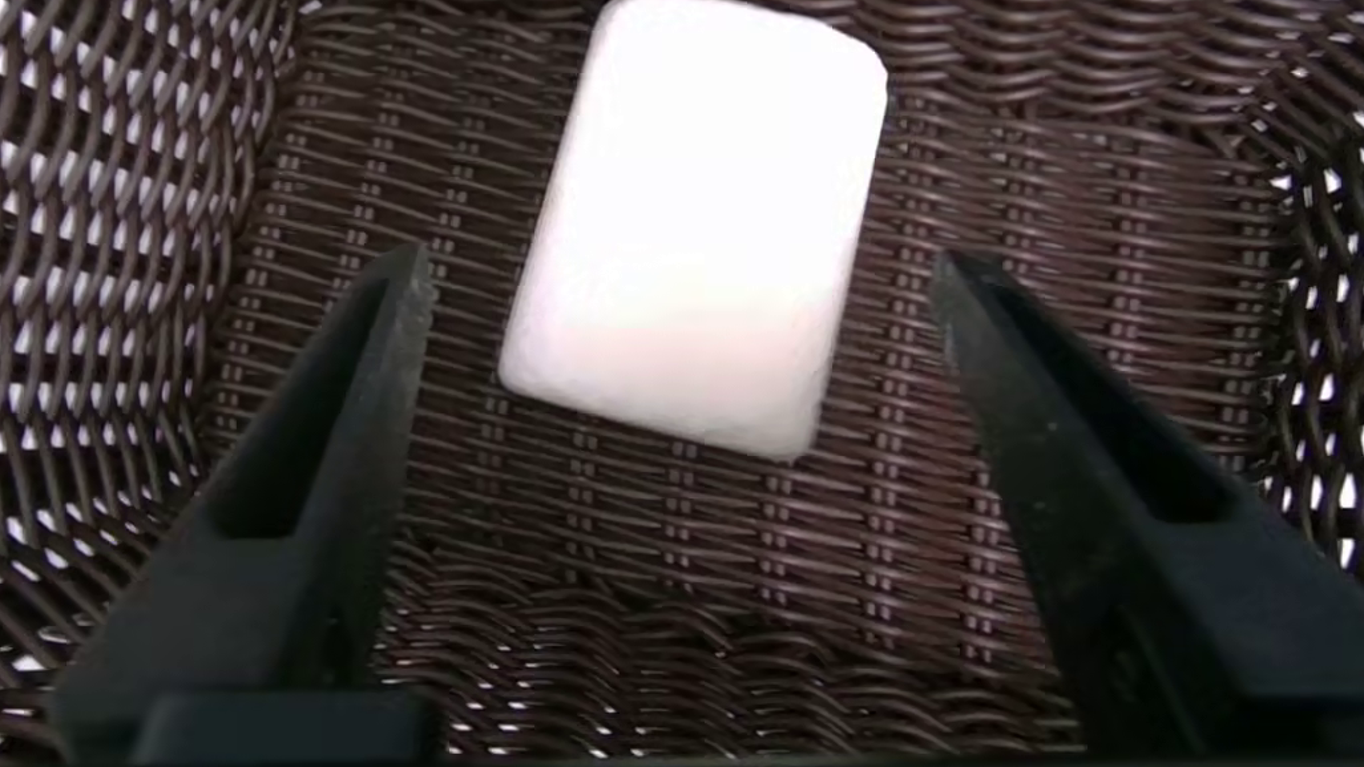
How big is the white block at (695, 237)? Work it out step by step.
True size ≈ 9.2 cm
Edge pixels: (649, 428), (753, 5)
Apparent size = √((753 - 649)² + (428 - 5)²) = 436 px
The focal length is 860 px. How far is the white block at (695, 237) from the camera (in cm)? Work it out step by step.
Distance from the camera = focal length · true size / apparent size = 860 · 9.2 / 436 = 18.1 cm
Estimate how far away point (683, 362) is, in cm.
17.3
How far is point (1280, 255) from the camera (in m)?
0.193
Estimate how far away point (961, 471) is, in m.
0.191
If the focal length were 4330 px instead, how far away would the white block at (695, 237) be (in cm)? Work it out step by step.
Distance from the camera = focal length · true size / apparent size = 4330 · 9.2 / 436 = 91.4 cm
